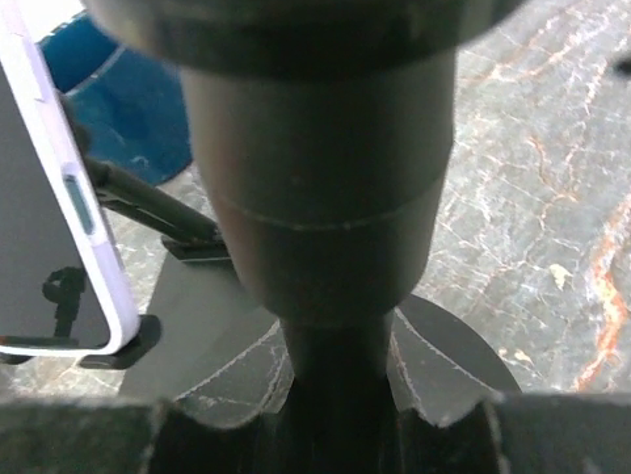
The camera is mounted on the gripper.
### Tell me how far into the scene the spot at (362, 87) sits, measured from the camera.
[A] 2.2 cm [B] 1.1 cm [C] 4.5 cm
C

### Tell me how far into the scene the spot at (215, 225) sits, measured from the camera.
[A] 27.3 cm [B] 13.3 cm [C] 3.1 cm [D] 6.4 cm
A

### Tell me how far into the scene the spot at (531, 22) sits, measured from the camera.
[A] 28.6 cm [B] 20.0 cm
A

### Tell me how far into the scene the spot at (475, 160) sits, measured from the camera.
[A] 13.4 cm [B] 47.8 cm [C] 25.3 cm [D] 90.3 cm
C

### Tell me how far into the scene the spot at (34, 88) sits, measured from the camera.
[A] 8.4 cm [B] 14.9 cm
B

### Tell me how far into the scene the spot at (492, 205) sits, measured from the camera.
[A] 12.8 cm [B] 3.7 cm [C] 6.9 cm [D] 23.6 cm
D

